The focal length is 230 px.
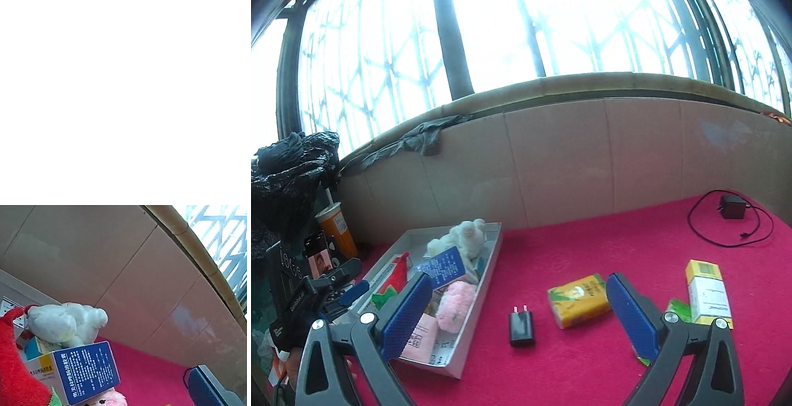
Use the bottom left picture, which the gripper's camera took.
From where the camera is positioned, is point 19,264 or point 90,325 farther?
point 19,264

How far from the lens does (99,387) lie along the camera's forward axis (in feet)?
0.693

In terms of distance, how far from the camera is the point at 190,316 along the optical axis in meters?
0.613

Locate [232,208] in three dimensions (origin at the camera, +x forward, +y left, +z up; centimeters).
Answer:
(79.2, -45.3, 38.5)

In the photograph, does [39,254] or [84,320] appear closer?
[84,320]

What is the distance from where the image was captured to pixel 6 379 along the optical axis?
0.125 meters

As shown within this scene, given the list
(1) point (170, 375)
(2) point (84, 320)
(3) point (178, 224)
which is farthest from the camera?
(1) point (170, 375)

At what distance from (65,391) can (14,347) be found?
0.185ft

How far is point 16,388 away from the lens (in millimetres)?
123

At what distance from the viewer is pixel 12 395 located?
0.118 m

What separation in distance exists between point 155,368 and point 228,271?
2.256ft

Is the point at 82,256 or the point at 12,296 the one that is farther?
the point at 82,256

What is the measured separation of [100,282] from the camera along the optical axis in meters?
0.412

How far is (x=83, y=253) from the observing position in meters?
0.366

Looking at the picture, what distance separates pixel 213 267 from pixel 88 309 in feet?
1.506

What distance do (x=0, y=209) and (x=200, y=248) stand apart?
1.491ft

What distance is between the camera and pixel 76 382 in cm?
18.9

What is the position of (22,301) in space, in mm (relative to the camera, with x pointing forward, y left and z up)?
(320, 152, 6)

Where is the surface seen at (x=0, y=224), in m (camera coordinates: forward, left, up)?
(0.274, 0.172, 0.117)

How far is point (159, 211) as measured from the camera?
16.70 inches

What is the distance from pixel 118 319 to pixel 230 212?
68.6 cm

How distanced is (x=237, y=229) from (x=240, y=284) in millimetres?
280

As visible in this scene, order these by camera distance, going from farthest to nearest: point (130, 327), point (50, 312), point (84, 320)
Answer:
point (130, 327)
point (84, 320)
point (50, 312)
